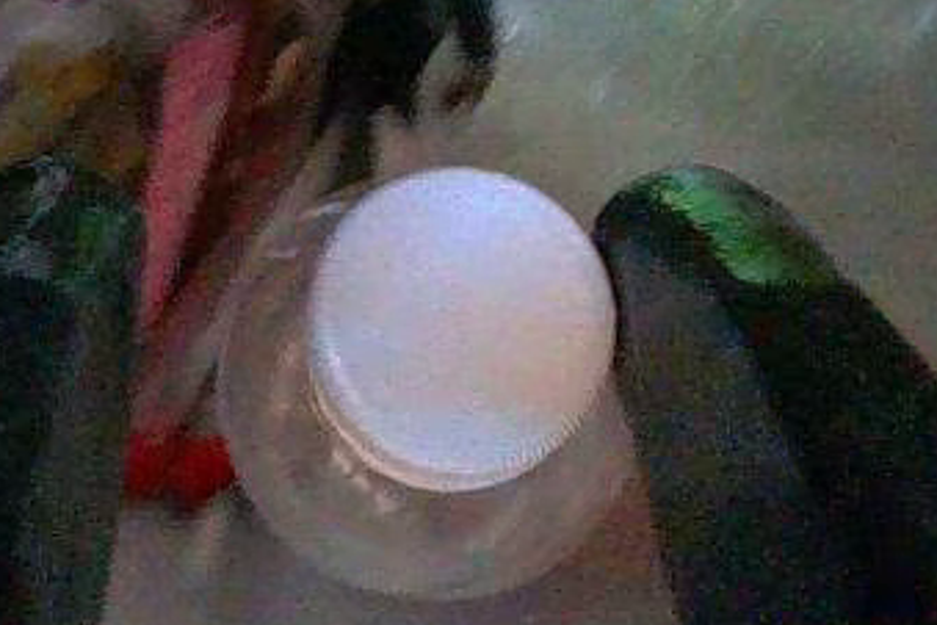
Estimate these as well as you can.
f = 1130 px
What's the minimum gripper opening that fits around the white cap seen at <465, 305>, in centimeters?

Roughly 2.6 cm

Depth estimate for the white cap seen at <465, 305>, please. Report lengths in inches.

Roughly 3.9 in

